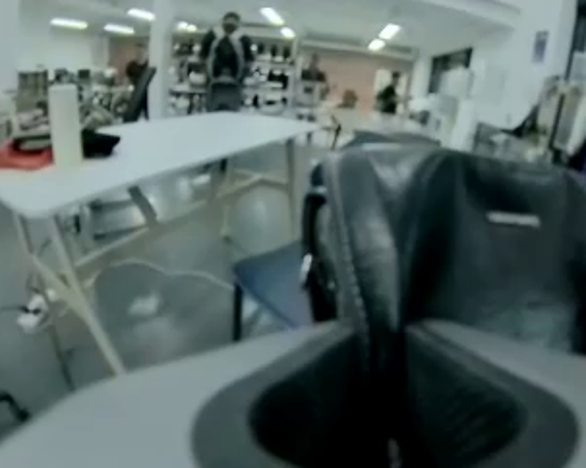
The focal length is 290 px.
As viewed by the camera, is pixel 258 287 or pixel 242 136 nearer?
pixel 258 287

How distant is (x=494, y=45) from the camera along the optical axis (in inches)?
128.43

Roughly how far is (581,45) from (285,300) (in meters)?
4.285

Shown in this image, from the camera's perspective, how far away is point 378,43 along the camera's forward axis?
489.5 centimetres

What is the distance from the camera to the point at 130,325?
1217 mm

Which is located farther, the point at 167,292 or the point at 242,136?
the point at 167,292

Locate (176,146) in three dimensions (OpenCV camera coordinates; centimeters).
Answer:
(-34.3, -24.2, 83.0)

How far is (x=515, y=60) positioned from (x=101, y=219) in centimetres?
504.2

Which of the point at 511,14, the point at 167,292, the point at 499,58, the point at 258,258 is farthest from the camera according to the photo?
the point at 499,58

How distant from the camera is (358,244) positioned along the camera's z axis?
0.111 m

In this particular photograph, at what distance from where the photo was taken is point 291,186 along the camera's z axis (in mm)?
1402

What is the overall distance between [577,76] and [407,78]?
362.1 centimetres

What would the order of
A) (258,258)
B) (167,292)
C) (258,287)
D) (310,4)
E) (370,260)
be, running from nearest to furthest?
(370,260) → (258,287) → (258,258) → (167,292) → (310,4)

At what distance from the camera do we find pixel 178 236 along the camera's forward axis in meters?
1.826

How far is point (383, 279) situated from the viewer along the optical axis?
106 mm

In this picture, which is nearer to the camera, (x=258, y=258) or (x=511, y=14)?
(x=258, y=258)

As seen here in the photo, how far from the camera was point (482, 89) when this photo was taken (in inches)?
130.51

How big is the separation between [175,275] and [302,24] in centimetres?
537.5

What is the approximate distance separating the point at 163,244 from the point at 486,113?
436.9 centimetres

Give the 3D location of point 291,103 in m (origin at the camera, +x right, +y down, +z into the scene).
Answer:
(-0.090, -1.892, 4.049)

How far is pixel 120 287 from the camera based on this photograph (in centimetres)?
141.4

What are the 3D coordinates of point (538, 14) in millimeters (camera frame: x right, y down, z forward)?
(3055, -2807, 2201)

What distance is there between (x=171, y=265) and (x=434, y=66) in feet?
19.729
